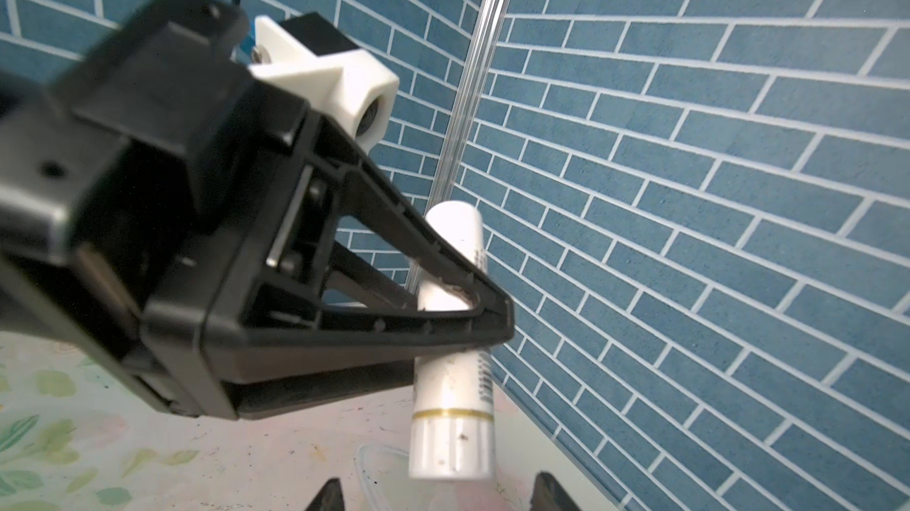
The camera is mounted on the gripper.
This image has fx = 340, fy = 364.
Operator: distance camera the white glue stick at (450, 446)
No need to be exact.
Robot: Around 9 centimetres
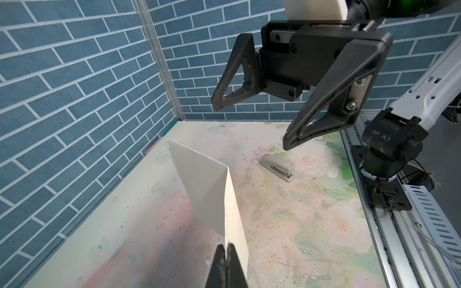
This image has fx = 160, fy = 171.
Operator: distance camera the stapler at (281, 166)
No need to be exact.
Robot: Around 44 centimetres
